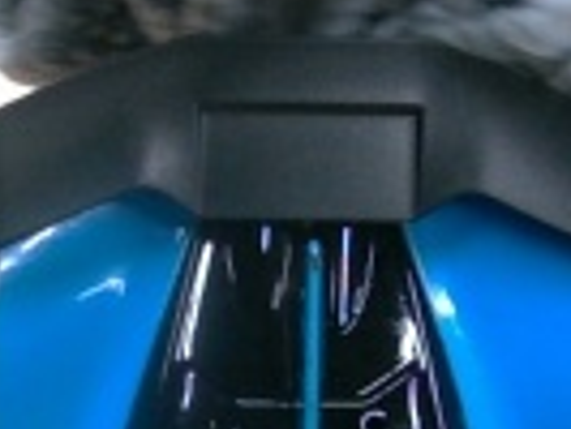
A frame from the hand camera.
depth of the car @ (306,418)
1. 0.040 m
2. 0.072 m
2
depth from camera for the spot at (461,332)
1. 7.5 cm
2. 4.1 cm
1
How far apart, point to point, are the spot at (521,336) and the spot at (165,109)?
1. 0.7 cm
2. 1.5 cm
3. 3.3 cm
3
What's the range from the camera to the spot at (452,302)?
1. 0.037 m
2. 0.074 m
2
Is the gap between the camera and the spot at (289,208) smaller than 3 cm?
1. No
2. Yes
1
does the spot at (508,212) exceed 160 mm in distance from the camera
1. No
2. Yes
1
